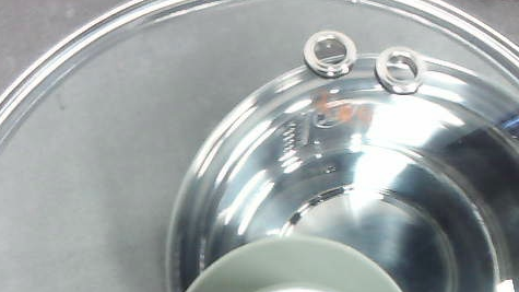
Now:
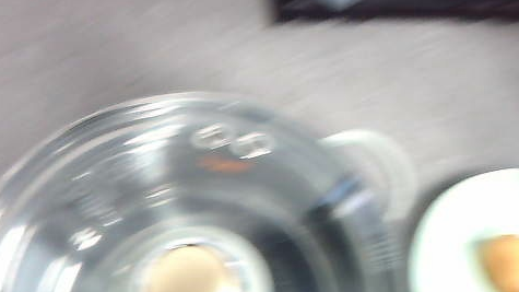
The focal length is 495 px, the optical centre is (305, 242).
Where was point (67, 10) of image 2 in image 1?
out of view
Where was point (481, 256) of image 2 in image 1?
out of view
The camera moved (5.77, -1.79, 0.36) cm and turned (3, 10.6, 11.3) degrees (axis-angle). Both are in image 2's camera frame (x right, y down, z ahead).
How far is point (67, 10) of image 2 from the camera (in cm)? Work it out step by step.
Same point in image 1: out of view, so can't triangulate
Estimated depth ~ 45.7 cm
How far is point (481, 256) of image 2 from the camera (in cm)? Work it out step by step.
Same point in image 1: out of view, so can't triangulate
Estimated depth ~ 45.5 cm
